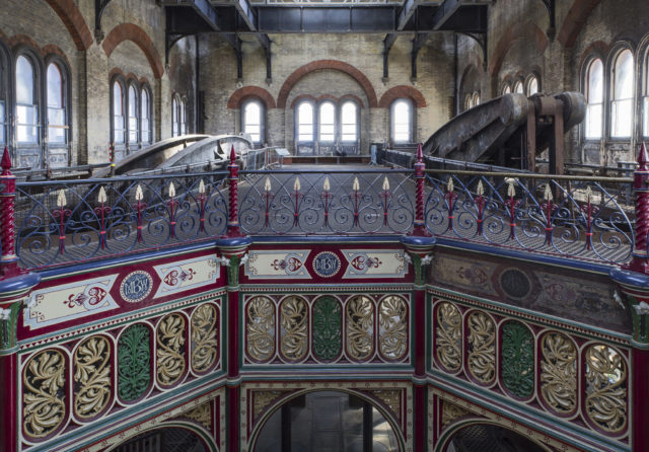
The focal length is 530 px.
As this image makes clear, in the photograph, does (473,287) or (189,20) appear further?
(189,20)

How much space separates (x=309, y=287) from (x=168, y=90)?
1430 cm

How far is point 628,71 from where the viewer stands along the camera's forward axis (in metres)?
11.1

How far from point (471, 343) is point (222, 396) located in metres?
3.07

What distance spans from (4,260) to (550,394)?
5271mm

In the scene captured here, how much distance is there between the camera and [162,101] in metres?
18.0

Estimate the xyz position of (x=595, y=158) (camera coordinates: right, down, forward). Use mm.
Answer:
(6327, -1573, 12383)

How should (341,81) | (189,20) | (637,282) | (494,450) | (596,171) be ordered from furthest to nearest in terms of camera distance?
(341,81) → (189,20) → (596,171) → (494,450) → (637,282)

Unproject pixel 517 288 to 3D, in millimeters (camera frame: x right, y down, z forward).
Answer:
(2038, 658, 5602)

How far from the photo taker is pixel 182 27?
60.1 feet

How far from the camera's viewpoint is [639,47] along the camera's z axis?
1034 centimetres

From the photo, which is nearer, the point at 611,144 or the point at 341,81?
the point at 611,144

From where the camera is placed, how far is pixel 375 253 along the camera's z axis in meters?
6.53

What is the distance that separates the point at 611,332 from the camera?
484 cm

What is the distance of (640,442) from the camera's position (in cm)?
470

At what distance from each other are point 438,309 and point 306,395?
6.43 meters

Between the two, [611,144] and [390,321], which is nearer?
[390,321]

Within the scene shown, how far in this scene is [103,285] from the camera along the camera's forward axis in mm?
5234

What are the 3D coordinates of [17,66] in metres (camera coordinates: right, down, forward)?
(-6.26, -3.26, 10.84)

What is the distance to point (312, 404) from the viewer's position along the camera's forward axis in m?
11.6

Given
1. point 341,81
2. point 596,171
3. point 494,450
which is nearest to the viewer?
point 494,450

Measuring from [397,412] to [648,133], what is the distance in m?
7.82

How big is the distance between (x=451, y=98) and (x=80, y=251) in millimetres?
19858
